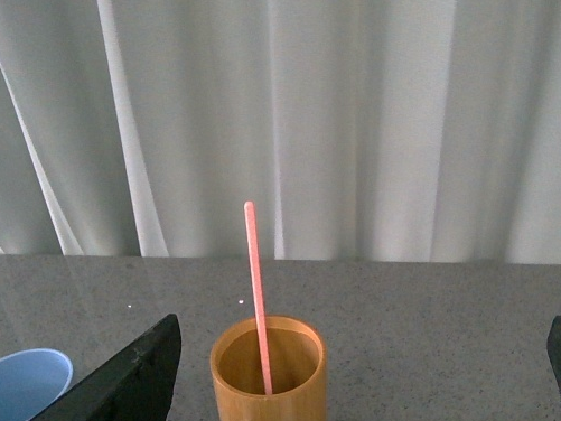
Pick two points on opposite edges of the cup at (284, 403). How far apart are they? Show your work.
Physical size ≈ 7.4 cm
Opposite edges: (217, 403), (325, 403)
Size in the image = 325 - 217 = 108 px
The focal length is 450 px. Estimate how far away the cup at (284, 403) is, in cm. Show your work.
Depth = focal length * physical size / size in the image = 450 * 7.4 / 108 = 30.8 cm
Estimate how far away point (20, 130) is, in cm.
59.6
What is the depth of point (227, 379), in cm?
32.5
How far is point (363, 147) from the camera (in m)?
0.590
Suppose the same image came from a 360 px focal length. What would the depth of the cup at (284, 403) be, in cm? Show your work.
Depth = focal length * physical size / size in the image = 360 * 7.4 / 108 = 24.7 cm
